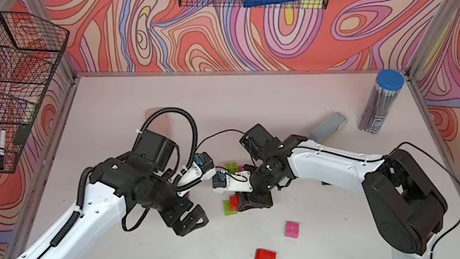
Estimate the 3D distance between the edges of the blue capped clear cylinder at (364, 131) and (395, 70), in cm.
19.8
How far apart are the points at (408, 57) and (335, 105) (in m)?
0.330
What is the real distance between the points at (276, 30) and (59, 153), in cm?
75.6
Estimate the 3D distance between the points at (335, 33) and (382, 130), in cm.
33.8
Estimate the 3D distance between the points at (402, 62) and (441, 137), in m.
0.289
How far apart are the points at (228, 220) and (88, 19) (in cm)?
72.9
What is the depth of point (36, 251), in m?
0.448
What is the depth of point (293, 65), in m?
1.246
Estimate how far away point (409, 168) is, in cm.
53.8
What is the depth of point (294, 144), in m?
0.707
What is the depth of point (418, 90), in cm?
124.0
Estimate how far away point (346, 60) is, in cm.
124.0
